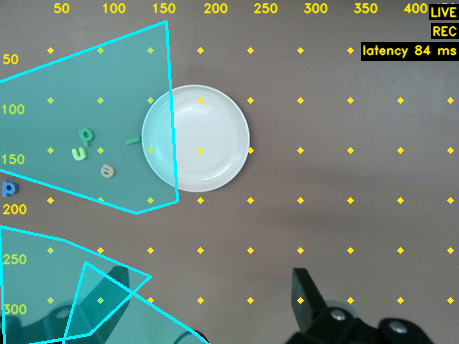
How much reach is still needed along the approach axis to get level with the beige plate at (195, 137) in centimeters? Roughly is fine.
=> 38 centimeters
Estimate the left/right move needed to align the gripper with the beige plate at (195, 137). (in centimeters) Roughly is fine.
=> left: 5 centimeters
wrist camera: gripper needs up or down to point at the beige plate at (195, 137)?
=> up
